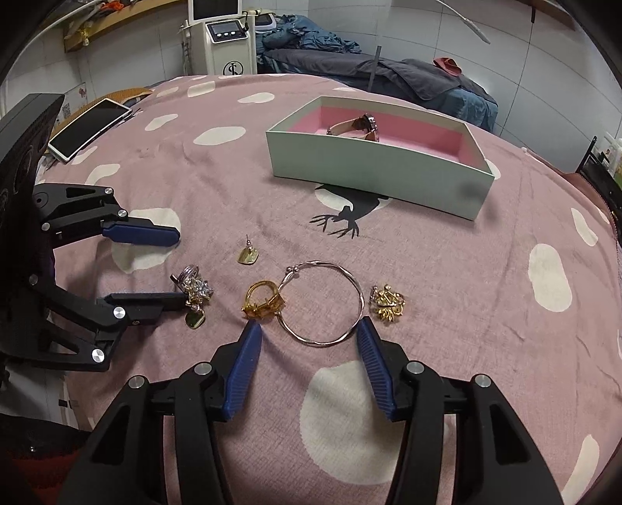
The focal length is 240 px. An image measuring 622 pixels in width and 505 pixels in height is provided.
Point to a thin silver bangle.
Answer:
[322, 303]

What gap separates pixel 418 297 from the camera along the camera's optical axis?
0.131 meters

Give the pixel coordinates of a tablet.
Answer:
(88, 128)

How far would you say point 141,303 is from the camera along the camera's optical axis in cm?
10.9

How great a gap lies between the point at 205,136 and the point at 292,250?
0.237 metres

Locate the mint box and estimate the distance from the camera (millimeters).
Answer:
[369, 166], 179 millimeters

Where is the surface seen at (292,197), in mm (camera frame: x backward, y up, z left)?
(-197, 55, 16)

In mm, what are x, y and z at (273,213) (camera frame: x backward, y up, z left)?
(-183, 38, 29)

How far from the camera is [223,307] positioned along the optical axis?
0.429ft

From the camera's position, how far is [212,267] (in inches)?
5.85

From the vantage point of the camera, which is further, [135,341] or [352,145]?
[352,145]

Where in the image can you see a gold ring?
[262,301]

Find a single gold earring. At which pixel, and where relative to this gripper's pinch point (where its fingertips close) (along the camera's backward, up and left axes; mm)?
(246,256), offset (-26, 40, 44)

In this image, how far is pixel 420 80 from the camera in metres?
0.591

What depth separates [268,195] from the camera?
197mm

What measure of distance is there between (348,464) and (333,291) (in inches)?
3.67

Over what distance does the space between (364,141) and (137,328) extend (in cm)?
20.5

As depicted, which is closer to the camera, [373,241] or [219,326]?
[219,326]

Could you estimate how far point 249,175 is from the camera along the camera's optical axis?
0.709ft

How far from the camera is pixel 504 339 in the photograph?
0.104 m

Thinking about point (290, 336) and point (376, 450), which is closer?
point (376, 450)

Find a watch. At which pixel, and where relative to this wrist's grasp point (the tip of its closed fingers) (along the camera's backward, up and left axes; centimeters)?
[361, 126], offset (-13.1, 20.6, -6.3)

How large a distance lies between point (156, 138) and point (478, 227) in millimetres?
437
